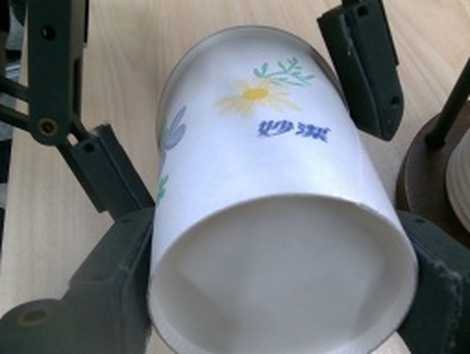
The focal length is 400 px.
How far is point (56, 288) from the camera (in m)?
0.170
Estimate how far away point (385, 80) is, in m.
0.115
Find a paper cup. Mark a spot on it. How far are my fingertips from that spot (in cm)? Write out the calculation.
Where the fingertips would meet: pixel (266, 236), depth ≈ 11.2 cm
Paper cup: pixel (285, 265), depth ≈ 6.7 cm
Forward = object depth - fingertip depth = 6.7 - 11.2 = -4.5 cm
Right of the fingertips ≈ 0.0 cm
Down from the fingertips ≈ 0.2 cm
Straight-line distance = sqrt(forward^2 + right^2 + down^2) = sqrt((-4.5)^2 + 0.0^2 + 0.2^2) = 4.5 cm
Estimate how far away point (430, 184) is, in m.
0.167
